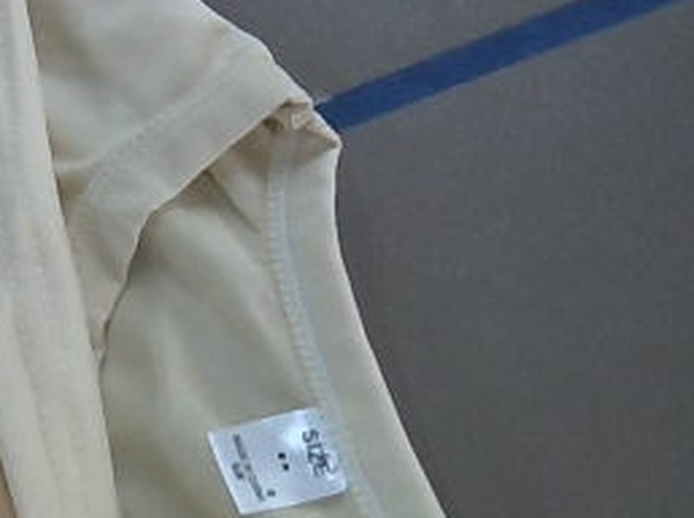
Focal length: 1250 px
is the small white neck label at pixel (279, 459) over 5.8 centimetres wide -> Nope
